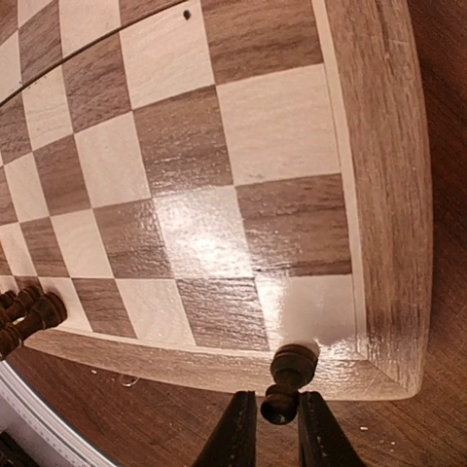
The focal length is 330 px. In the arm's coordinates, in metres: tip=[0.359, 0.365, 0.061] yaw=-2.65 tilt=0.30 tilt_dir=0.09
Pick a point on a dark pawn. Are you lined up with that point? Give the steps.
Dark pawn: at (49, 311)
Spot straight below the gripper: (276, 407)
Gap right in the image ≈ -0.119 m
Gap up in the image ≈ 0.005 m
Image right, in the arm's axes = (cos(yaw), sin(yaw)) = (cos(-2.65), sin(-2.65)) = (-0.882, -0.472)
Image up, in the arm's axes = (-sin(yaw), cos(yaw)) = (0.472, -0.882)
Move = gap right * image right + gap up * image up = -0.119 * (-0.882, -0.472) + 0.005 * (0.472, -0.882) = (0.107, 0.052) m
New position = tip + move = (0.359, 0.365) + (0.107, 0.052) = (0.466, 0.417) m
Length of the move = sqrt(0.107^2 + 0.052^2) = 0.119 m
Lined up (within 0.02 m)? 0.119 >= 0.02, so no
